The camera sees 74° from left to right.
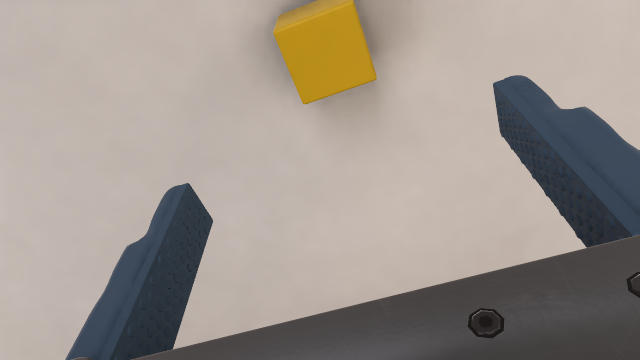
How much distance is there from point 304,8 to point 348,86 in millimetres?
56

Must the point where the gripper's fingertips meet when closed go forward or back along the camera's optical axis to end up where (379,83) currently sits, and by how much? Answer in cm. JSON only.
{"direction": "forward", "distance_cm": 15.5}

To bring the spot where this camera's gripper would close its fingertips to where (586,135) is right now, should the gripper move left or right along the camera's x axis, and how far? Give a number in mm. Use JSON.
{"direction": "right", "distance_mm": 56}

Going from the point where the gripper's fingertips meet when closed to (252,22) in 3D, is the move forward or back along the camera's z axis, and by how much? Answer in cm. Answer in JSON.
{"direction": "forward", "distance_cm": 13.1}

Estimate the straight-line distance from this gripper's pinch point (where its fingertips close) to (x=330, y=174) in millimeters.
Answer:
198

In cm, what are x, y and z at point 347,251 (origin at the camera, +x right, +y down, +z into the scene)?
(2.6, 6.7, 40.1)

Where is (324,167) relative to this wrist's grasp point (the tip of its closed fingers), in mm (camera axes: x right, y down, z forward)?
(-3, -2, 195)

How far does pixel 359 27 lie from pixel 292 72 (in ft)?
0.157

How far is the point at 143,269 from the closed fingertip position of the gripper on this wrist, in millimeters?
74

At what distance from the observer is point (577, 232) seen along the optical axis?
101 millimetres

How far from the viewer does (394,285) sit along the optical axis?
0.426 metres

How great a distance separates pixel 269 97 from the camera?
0.315 m

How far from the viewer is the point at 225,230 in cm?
38.6

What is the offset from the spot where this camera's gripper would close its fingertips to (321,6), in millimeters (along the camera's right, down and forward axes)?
(-6, -96, 102)

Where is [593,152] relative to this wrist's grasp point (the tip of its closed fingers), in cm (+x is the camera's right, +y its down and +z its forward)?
(5.4, 0.2, -5.9)

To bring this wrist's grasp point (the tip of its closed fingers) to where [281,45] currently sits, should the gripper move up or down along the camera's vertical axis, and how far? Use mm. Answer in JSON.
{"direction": "up", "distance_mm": 72}

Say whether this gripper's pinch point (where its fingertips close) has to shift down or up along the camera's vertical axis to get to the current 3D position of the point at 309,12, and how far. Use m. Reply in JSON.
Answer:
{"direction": "up", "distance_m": 0.092}

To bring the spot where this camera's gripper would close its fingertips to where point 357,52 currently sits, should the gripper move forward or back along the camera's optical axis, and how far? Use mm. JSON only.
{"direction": "forward", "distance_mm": 102}

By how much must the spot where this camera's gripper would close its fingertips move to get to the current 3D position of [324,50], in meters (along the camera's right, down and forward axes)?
(-0.004, -0.069, 0.101)
